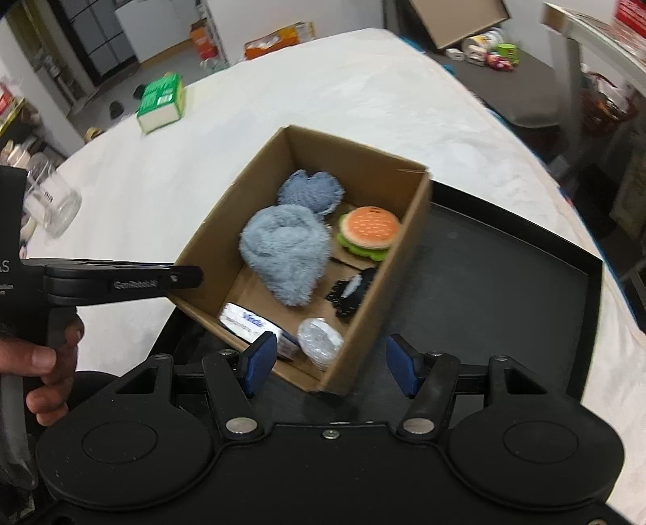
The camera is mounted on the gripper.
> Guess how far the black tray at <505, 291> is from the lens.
27.4 centimetres
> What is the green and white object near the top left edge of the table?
It is a small green and white box or packet.
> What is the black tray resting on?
A table with a white cover
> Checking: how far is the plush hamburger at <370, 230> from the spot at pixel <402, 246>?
6.3 centimetres
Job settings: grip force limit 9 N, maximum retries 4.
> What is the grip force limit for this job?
The grip force limit is 9 N.
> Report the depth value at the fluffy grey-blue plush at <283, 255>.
24.1 centimetres
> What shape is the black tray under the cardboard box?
The black tray is rectangular.
